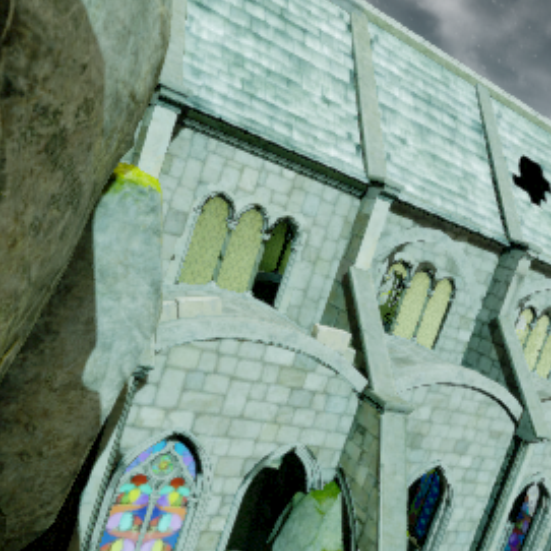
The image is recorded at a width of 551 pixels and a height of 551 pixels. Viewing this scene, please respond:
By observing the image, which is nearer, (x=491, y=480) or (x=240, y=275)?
(x=491, y=480)

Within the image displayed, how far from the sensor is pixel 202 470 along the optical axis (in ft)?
49.2

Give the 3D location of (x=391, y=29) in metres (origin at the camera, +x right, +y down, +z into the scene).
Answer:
(4.16, -8.42, 23.08)

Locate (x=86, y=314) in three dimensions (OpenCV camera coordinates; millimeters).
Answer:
(-2315, 547, 9097)

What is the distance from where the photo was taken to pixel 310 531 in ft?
50.2

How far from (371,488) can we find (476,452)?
5.05m

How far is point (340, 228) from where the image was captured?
18651 millimetres

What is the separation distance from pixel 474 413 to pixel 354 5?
13.9 m

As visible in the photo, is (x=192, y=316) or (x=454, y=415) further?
(x=454, y=415)

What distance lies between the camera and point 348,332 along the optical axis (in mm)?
17479

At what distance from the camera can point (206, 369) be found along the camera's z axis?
14.4 meters

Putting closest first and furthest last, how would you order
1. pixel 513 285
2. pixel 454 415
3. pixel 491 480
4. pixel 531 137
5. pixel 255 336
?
1. pixel 255 336
2. pixel 454 415
3. pixel 491 480
4. pixel 513 285
5. pixel 531 137

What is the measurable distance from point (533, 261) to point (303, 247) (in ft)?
29.4

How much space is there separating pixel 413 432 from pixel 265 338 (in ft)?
17.7

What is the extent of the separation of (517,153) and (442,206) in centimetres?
651

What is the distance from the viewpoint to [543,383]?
844 inches

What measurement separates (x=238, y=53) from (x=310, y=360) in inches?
339

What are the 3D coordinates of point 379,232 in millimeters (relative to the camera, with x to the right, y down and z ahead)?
(2977, -1167, 18210)

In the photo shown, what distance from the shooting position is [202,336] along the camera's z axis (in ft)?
46.2

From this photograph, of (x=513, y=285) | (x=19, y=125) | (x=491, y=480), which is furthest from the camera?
(x=513, y=285)

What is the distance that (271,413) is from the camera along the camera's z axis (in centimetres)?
1516

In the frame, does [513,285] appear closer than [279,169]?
No

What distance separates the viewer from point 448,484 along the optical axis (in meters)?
17.8
